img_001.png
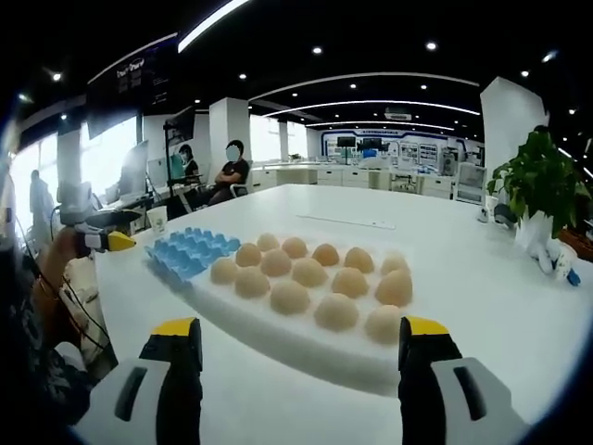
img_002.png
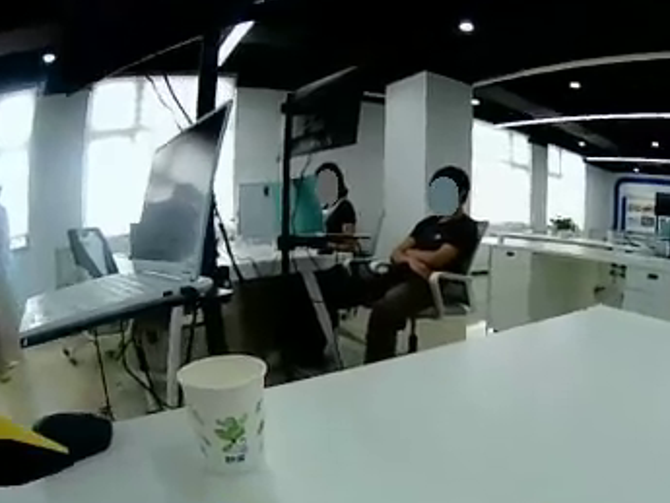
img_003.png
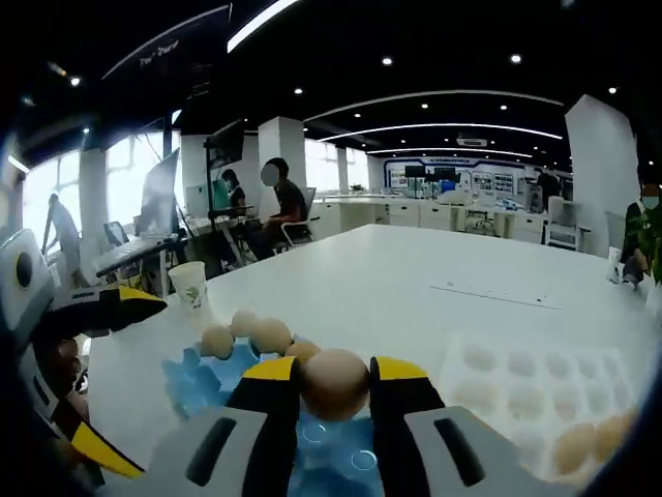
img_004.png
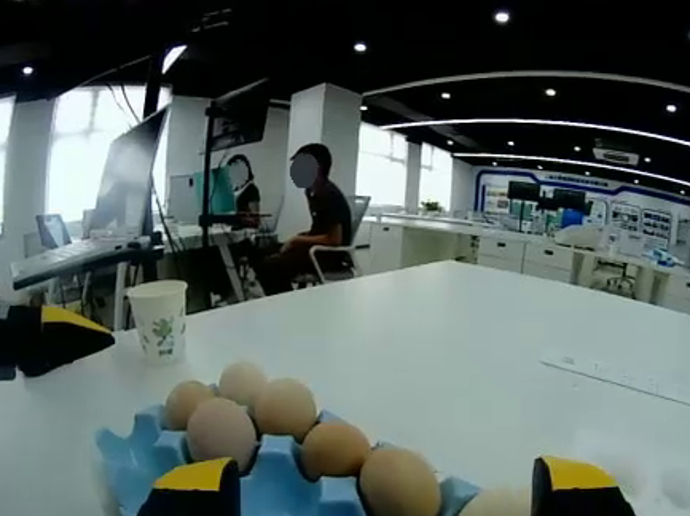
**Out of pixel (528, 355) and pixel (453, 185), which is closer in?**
pixel (528, 355)

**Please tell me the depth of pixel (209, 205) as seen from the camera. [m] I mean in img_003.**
1.50 m

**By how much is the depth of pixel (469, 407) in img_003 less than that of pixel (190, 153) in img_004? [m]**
4.20 m

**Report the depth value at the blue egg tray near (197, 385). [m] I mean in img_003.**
0.16 m

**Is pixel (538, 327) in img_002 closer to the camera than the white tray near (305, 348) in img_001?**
no

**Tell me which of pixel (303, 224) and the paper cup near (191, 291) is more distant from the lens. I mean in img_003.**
pixel (303, 224)

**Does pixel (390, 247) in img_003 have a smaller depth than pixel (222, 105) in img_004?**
yes

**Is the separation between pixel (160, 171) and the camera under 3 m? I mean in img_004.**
no

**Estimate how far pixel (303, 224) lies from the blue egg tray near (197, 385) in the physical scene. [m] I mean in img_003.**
2.03 m

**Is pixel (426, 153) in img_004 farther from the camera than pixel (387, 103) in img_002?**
yes

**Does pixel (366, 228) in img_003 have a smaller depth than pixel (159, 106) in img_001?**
yes

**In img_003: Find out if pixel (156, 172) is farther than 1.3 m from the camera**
no

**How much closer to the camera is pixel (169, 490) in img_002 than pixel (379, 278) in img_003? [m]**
0.19 m

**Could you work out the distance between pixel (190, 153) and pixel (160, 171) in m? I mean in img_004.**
0.52 m

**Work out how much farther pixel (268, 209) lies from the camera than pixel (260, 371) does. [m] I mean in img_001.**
0.57 m

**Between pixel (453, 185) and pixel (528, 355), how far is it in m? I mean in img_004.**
6.64 m

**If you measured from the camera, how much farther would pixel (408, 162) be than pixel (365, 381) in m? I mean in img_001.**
2.67 m

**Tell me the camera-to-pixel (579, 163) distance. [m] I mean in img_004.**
5.38 m

